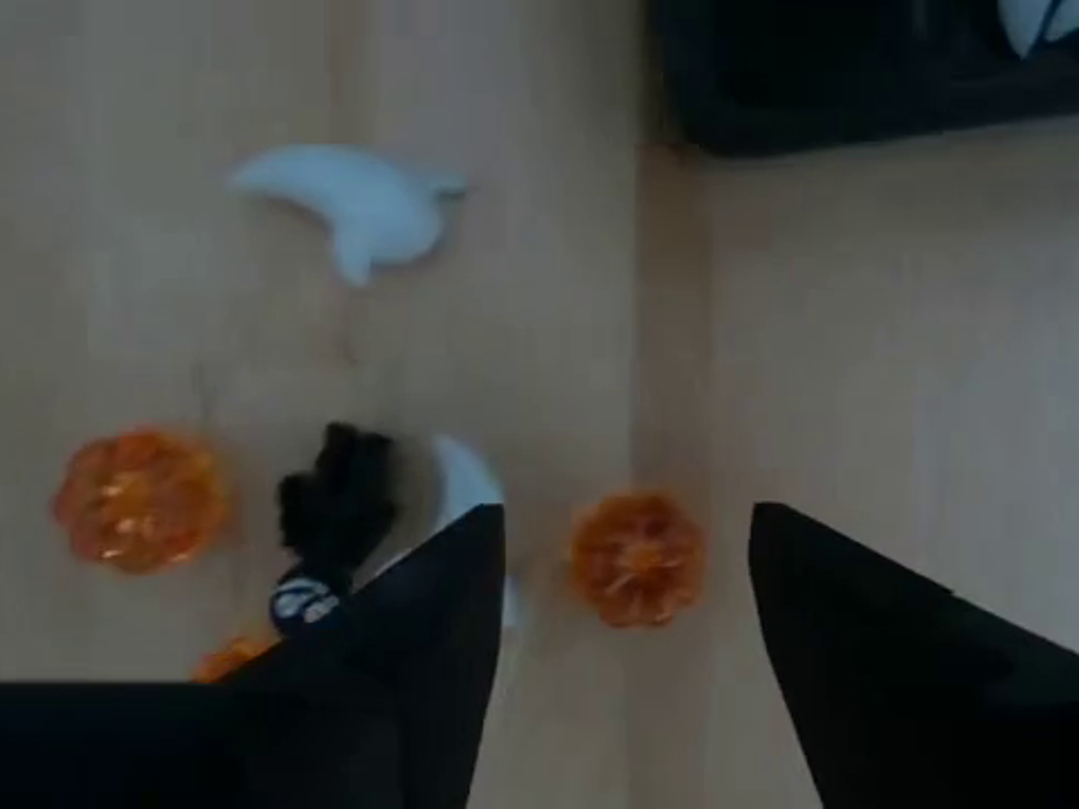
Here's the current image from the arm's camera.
Give the 3D coordinates of the orange pumpkin relative to the camera origin, in metres, with the axis convention x forward, y right, z up.
(0.124, 0.014, -0.025)
What translation vector, in metres, points from the camera to the white ghost? Axes: x forward, y right, z up.
(0.122, -0.034, 0.034)
